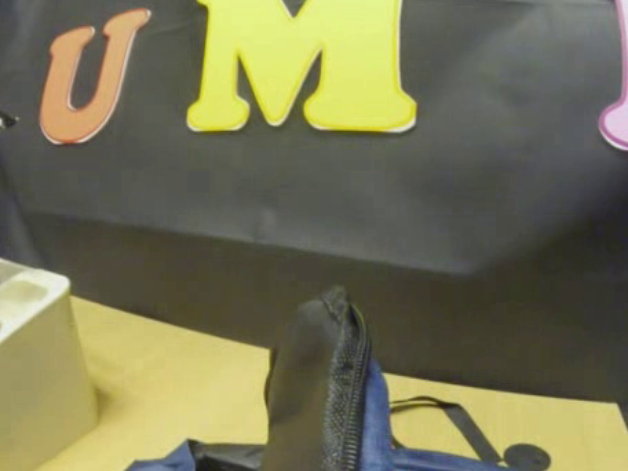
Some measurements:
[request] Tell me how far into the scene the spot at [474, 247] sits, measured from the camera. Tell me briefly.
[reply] Roughly 486 mm from the viewpoint.
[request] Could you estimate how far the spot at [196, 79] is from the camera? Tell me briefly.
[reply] The spot at [196, 79] sits about 625 mm away.
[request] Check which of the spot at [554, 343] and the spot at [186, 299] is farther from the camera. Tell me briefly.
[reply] The spot at [186, 299] is the farther one.
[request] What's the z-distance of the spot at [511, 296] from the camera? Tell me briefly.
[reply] 486 mm, roughly.
